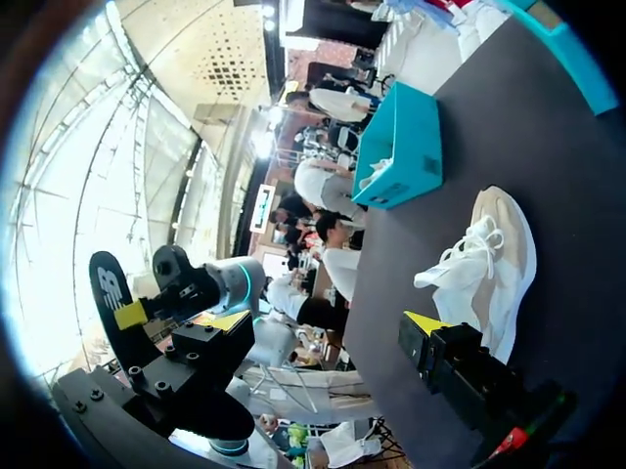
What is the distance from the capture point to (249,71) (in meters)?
4.295

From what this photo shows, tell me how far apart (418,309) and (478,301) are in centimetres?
29.3

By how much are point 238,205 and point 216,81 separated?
4310 millimetres

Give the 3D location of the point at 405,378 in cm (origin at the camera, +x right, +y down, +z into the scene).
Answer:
(19.2, 34.0, 39.6)

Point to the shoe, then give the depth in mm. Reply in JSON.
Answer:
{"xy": [489, 264], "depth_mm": 176}

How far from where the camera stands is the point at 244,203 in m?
6.535

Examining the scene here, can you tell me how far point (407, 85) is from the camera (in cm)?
43.2

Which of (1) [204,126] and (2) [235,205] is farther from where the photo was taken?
(2) [235,205]

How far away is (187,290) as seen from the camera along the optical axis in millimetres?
213

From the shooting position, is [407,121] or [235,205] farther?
[235,205]

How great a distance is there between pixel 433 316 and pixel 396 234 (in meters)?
0.326

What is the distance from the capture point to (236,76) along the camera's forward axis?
4.241m

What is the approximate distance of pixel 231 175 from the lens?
18.530 feet

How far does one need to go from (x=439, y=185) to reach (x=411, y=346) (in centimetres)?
45.6

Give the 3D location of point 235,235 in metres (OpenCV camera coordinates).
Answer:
(-3.198, -0.154, 6.672)

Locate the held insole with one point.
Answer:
(111, 293)

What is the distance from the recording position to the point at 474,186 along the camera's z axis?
0.316 metres

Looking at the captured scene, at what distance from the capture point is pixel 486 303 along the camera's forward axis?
6.61 inches

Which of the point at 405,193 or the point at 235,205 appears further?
the point at 235,205
